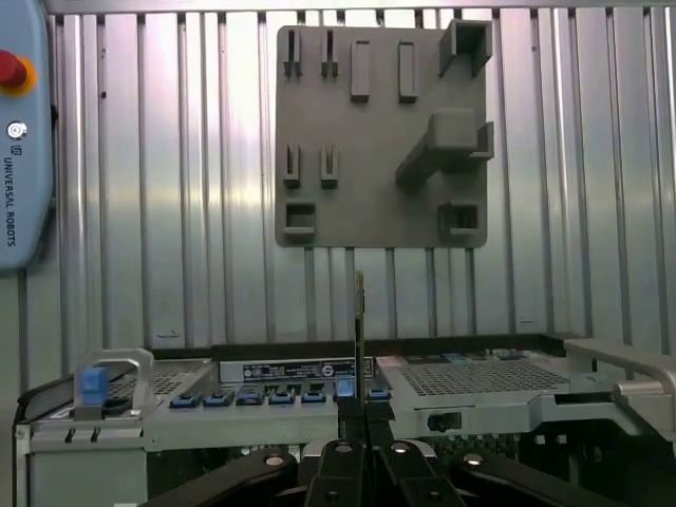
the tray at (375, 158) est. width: 20.3 cm
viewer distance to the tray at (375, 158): 40.9 cm
